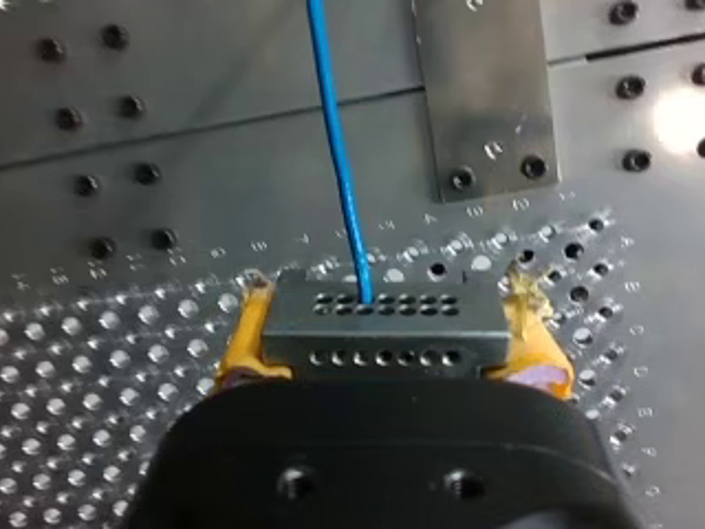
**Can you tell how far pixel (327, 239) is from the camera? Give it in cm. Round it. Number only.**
30

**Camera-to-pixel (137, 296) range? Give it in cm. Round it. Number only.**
32

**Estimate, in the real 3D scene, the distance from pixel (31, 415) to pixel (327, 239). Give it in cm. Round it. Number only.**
18

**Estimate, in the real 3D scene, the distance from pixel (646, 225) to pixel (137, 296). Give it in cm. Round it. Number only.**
24

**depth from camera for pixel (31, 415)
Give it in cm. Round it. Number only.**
35

